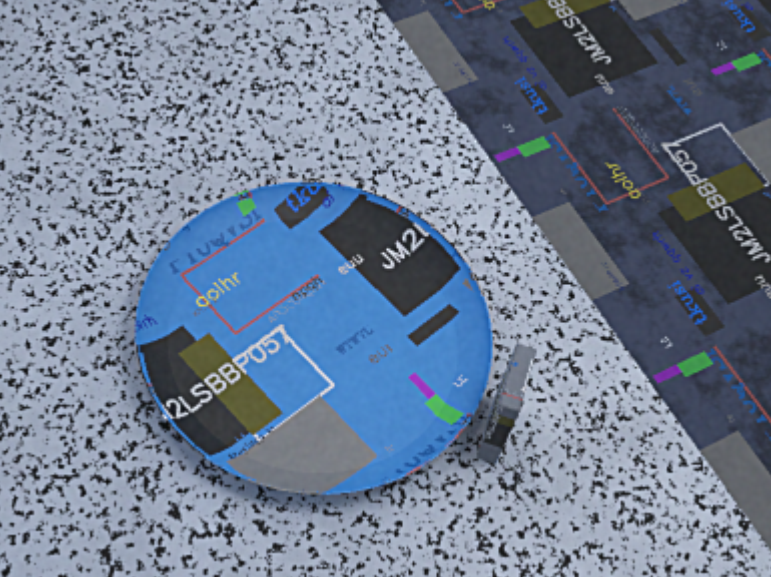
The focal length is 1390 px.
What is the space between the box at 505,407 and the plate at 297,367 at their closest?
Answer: 0.7 cm.
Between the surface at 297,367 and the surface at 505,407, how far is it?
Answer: 13.9 cm.
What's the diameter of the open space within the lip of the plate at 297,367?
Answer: 21.5 cm.
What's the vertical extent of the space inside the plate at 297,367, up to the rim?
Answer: 1.4 cm.
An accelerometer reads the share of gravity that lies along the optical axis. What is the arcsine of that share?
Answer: 58°.
